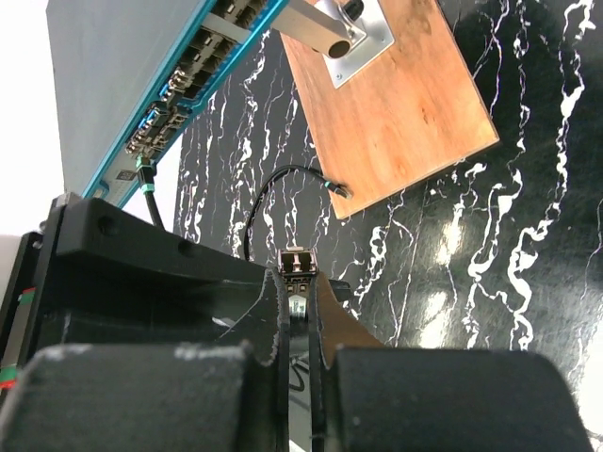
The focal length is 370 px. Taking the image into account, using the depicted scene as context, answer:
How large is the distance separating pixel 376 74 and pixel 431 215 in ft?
0.642

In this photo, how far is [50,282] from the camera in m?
0.117

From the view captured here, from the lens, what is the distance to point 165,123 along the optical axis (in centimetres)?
26.8

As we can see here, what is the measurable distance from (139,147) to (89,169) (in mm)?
77

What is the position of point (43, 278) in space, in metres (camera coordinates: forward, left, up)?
(0.116, 0.083, -0.015)

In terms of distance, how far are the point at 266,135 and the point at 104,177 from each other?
13.98 inches

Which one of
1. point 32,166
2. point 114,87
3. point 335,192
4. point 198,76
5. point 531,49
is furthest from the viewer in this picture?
point 32,166

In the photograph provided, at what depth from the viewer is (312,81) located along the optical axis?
0.549 meters

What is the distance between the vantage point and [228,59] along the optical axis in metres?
0.239

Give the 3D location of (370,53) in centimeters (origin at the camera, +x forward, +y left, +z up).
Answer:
(47.9, -8.5, 23.1)

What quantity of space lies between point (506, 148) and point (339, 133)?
214 millimetres

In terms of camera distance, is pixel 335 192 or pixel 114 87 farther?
pixel 335 192

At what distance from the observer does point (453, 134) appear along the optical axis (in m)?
0.408

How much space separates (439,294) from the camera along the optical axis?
1.414 feet

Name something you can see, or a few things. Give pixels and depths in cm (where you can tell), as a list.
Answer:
- thin black cable (263,188)
- small metal plug (299,262): 13.8 cm
- bracket (339,28): 43.0 cm

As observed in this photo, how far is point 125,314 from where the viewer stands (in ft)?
0.462

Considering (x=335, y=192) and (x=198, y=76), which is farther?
(x=335, y=192)

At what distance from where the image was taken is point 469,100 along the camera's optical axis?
39.7cm
